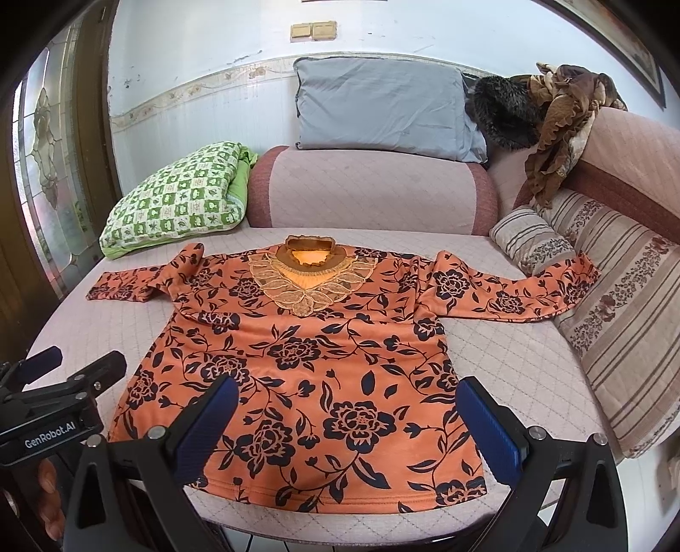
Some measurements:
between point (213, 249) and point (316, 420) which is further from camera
point (213, 249)

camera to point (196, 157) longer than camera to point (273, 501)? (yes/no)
Yes.

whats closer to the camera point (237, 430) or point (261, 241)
point (237, 430)

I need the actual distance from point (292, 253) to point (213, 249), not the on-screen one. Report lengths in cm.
23.8

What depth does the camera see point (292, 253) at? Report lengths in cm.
56.6

